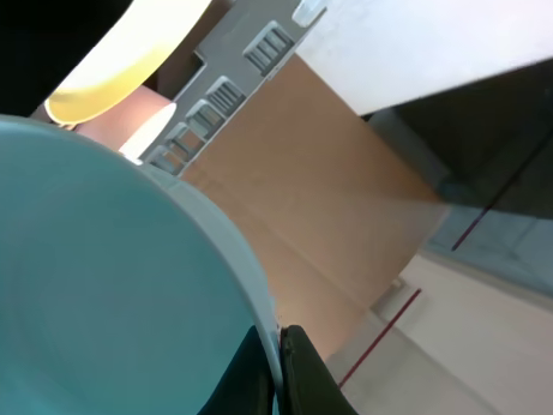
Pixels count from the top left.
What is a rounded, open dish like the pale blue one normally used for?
It is normally used for holding or serving food.
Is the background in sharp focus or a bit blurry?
A bit blurry
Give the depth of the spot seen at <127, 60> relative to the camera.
~31.8 cm
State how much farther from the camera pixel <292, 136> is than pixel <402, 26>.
~42.2 cm
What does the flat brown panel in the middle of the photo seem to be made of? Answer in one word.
Cardboard
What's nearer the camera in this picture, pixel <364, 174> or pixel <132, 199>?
pixel <132, 199>
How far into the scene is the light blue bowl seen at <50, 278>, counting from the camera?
~12.6 cm
